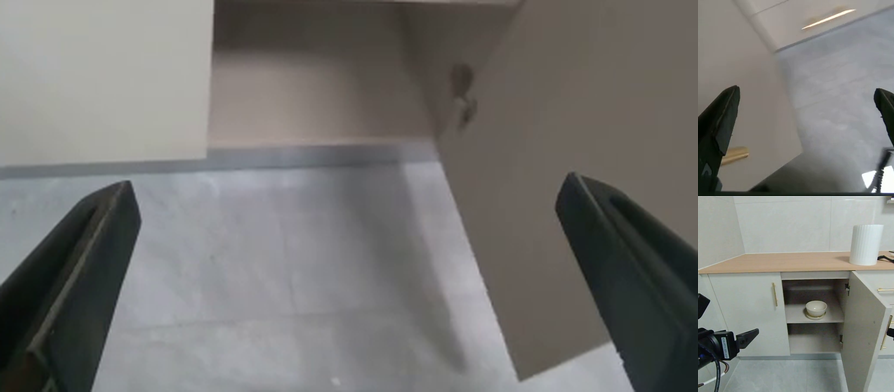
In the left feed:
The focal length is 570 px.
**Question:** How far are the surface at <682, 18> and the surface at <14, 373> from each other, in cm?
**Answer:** 61.0 centimeters

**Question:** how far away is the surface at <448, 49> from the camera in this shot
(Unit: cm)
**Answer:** 88.1 centimeters

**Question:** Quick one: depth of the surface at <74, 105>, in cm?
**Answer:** 67.0 centimeters

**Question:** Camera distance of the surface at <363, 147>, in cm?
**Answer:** 91.5 centimeters

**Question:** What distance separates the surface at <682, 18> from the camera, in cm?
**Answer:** 54.2 centimeters

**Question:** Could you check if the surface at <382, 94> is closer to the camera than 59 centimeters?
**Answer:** no

